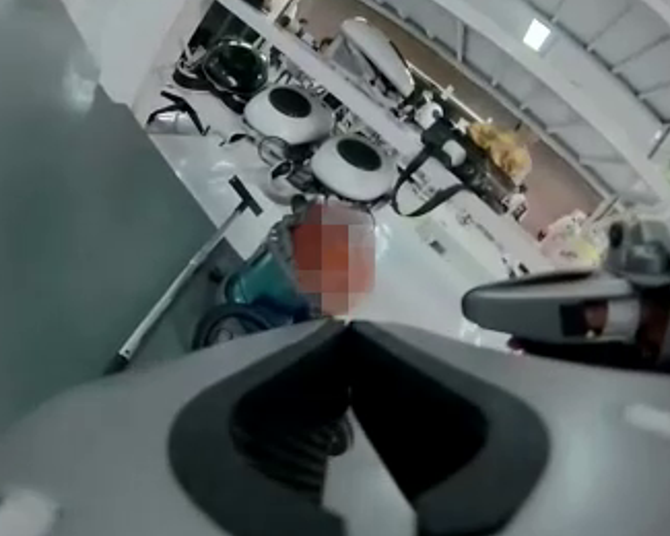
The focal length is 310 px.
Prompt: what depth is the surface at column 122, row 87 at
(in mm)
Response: 1160 millimeters.

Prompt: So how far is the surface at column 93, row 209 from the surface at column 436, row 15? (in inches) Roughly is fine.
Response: 53 inches.

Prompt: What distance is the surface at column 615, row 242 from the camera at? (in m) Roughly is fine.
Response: 0.18 meters.

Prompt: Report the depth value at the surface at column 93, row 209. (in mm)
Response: 846 millimeters.

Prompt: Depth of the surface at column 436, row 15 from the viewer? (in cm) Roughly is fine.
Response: 82 centimeters.

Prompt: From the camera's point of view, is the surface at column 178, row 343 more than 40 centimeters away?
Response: Yes.

